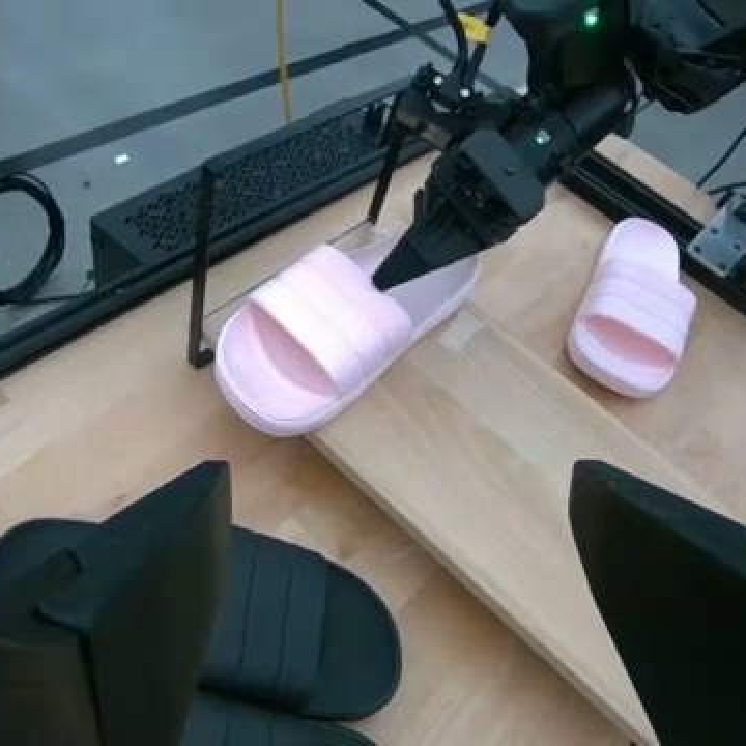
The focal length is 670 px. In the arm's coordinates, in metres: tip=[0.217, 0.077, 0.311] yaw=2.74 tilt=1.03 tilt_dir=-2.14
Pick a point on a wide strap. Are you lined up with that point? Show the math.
Wide strap: pixel (262, 666)
Where the gripper would land if lowered vertically: below the picture
Error right in the picture ≈ 0.017 m
Error up in the picture ≈ 0.044 m
Picture right, in the arm's axes = (cos(yaw), sin(yaw)) = (cos(2.74), sin(2.74)) = (-0.920, 0.391)
Picture up, in the arm's axes = (-sin(yaw), cos(yaw)) = (-0.391, -0.920)
Move = error right × picture right + error up × picture up = 0.017 × (-0.920, 0.391) + 0.044 × (-0.391, -0.920) = (-0.033, -0.034) m
New position = tip + move = (0.217, 0.077) + (-0.033, -0.034) = (0.184, 0.043) m
Distance to move = √((-0.033)² + (-0.034)²) = 0.047 m
Lined up (within 0.02 m)? 0.047 ≥ 0.02, so no
